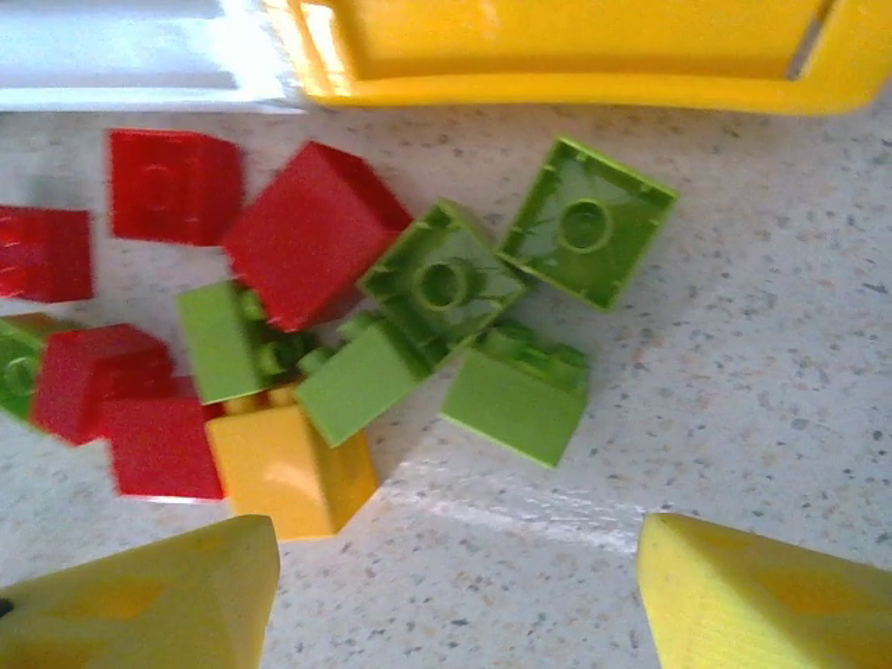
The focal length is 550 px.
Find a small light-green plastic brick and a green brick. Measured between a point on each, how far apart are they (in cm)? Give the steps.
Small light-green plastic brick: at (351, 383), depth ≈ 14.0 cm
Green brick: at (590, 219), depth ≈ 13.0 cm
Offset in the image plane ≈ 7.1 cm
Depth offset = 14.0 - 13.0 = 1.0 cm
Total distance = √(offset in the image plane² + depth offset²) = √(7.1² + 1.0²) = 7.2 cm
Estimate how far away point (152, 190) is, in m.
0.157
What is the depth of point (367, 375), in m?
0.139
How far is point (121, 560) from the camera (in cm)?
7.2
